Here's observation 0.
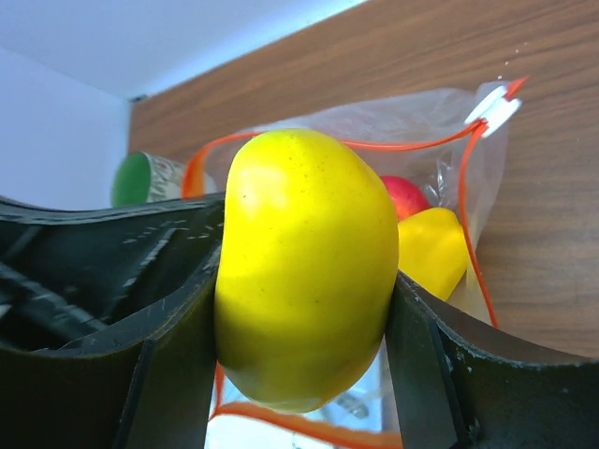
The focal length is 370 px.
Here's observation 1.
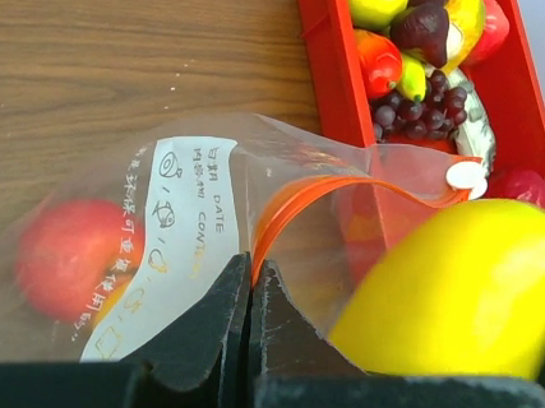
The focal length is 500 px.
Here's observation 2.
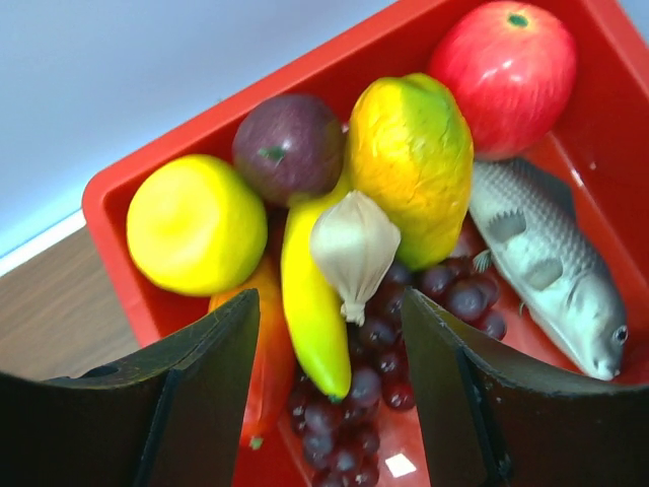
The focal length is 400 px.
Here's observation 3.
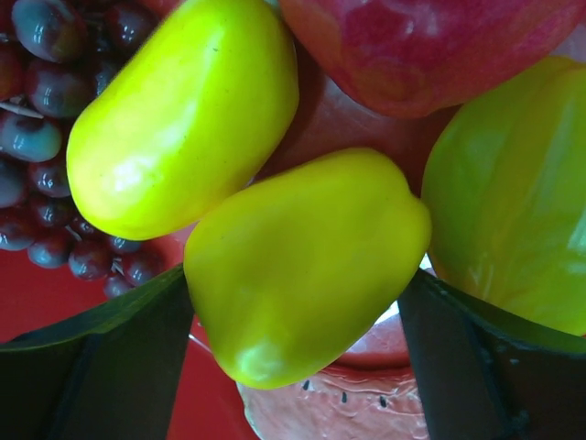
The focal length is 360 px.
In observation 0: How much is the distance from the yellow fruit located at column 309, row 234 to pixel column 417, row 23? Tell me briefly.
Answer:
approx 40 centimetres
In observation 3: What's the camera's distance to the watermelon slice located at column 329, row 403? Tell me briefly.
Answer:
About 19 centimetres from the camera.
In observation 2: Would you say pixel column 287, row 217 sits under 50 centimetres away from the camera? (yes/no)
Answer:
Yes
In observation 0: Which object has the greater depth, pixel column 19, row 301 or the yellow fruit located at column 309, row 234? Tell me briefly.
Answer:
Pixel column 19, row 301 is more distant.
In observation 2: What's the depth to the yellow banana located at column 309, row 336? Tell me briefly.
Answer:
20 centimetres from the camera.
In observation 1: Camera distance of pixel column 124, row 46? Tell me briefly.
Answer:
Pixel column 124, row 46 sits about 40 centimetres away.
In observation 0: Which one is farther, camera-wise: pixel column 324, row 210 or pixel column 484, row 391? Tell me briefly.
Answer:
The more distant is pixel column 324, row 210.
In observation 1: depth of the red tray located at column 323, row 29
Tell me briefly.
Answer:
Depth: 46 centimetres.
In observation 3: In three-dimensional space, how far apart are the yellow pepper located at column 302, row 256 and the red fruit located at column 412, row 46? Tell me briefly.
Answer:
approx 6 centimetres
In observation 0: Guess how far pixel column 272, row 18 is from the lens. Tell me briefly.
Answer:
Pixel column 272, row 18 sits about 51 centimetres away.
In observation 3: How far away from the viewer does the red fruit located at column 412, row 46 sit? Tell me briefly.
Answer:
Estimated at 7 centimetres.
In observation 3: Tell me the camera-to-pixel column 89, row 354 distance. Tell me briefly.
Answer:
It's roughly 7 centimetres from the lens.
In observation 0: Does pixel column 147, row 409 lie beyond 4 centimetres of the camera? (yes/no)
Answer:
Yes
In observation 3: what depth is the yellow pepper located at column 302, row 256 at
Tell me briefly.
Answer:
10 centimetres.
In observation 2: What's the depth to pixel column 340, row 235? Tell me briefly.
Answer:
It's roughly 18 centimetres from the lens.
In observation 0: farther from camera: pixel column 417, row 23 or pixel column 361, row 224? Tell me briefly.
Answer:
The more distant is pixel column 417, row 23.
